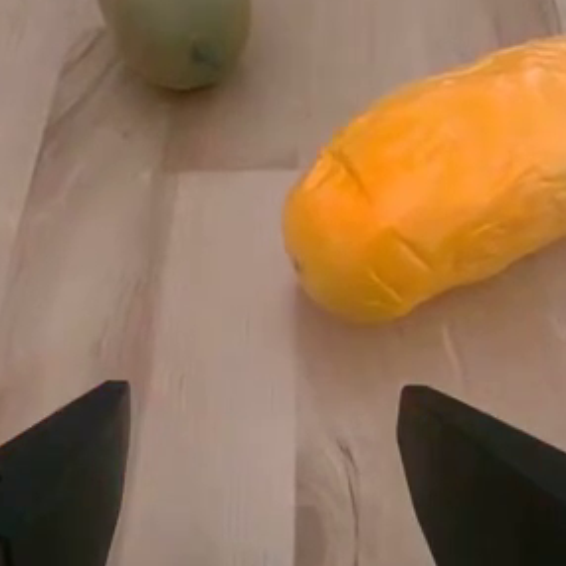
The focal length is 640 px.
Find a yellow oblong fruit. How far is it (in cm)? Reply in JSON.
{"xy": [473, 173], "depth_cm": 14.6}
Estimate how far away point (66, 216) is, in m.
0.21
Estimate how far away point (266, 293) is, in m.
0.19
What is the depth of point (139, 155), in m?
0.22
